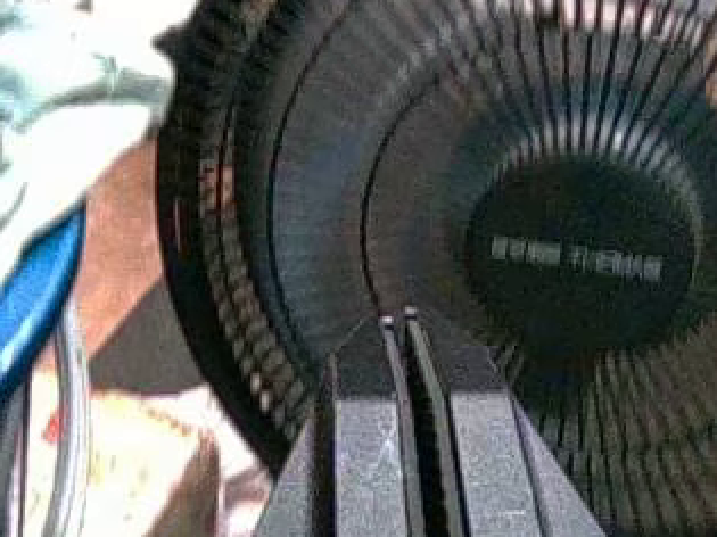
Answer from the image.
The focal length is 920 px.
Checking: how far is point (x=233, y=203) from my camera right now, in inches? ~14.9 in
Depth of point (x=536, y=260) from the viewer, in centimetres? ~33.8 cm
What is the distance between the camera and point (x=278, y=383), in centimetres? ~39.7 cm
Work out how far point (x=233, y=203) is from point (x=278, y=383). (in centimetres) ~8.0 cm
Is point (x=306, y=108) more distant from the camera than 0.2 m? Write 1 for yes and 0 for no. 1
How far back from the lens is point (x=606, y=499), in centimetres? ~36.7 cm
